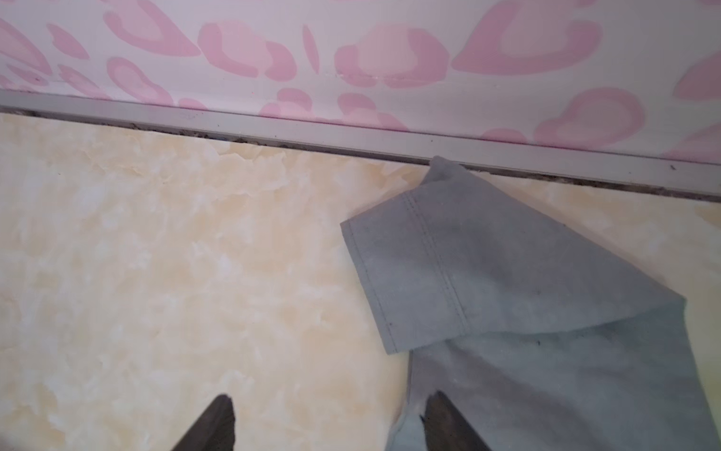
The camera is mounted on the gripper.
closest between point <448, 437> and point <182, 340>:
Point <448, 437>.
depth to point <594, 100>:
0.218 m.
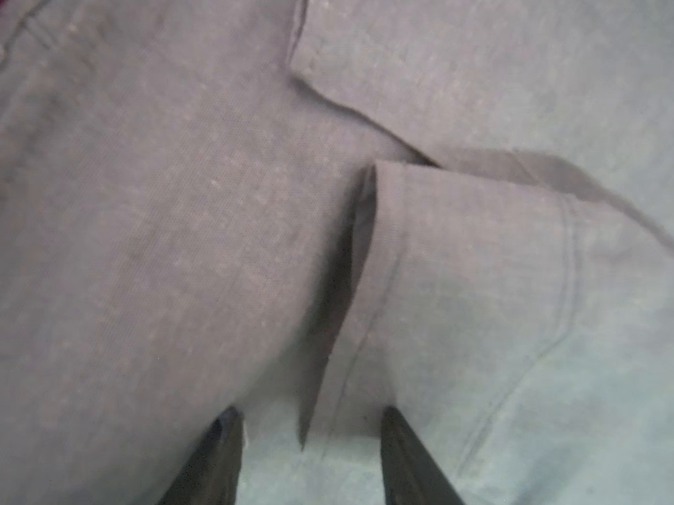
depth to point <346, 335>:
0.081 m.
